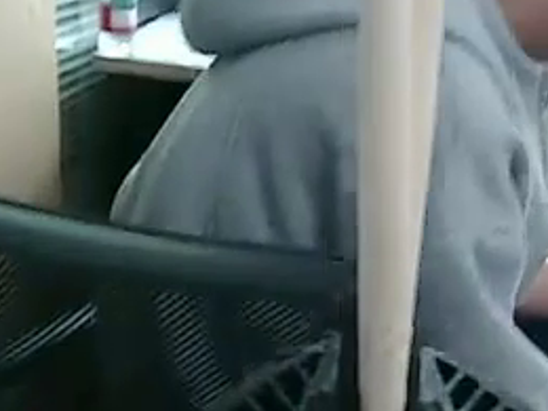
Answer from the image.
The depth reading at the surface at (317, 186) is 61.5 cm.
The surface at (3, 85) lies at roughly 144.5 cm from the camera.
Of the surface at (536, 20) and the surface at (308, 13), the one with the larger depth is the surface at (536, 20).
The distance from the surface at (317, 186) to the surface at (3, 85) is 93.7 cm.
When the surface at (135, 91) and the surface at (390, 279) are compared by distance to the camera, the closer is the surface at (390, 279).
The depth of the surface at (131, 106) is 193.2 cm.
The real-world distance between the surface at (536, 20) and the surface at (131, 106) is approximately 127.6 cm.
